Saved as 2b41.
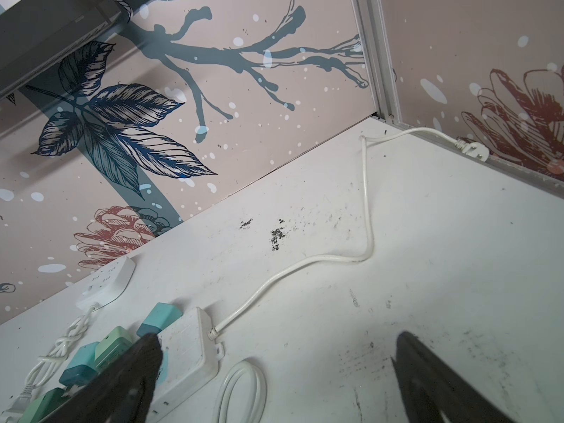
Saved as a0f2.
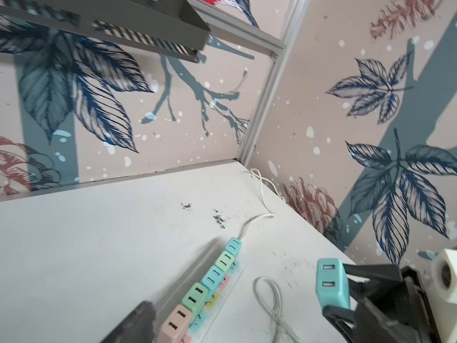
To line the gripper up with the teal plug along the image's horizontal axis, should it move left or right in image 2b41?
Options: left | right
left

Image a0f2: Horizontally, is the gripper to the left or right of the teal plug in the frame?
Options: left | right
left

